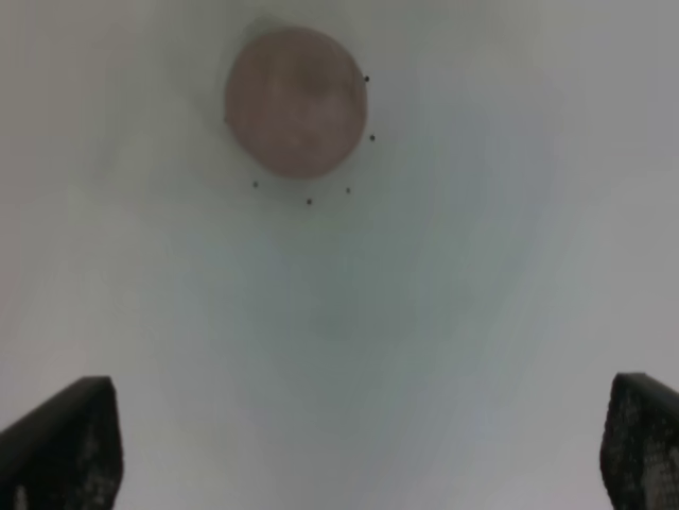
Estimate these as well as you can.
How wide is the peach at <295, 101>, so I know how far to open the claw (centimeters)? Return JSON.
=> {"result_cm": 7.1}
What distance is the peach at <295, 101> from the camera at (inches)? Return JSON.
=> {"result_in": 11.2}
